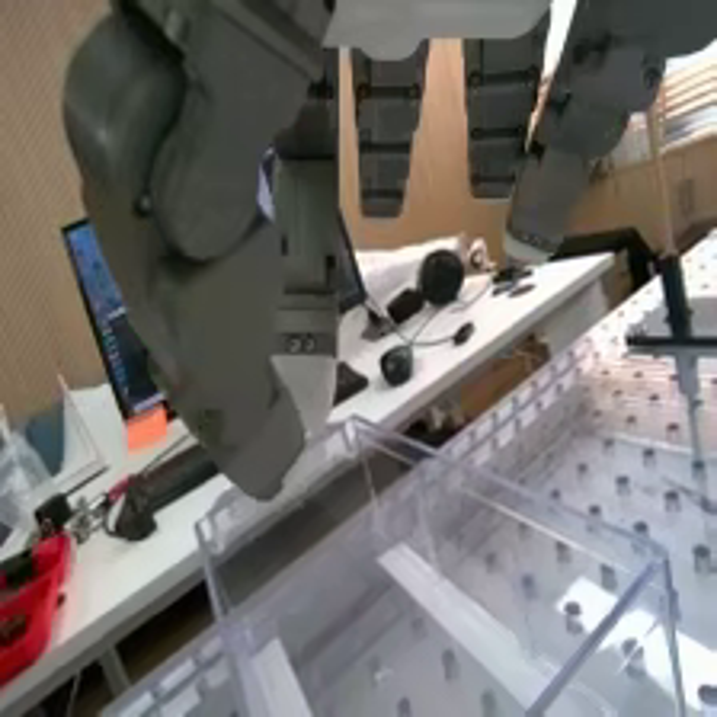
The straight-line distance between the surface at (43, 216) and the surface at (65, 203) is 11 centimetres.
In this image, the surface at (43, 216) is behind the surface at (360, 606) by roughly 185 centimetres.
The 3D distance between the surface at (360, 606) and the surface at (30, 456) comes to 90 centimetres.
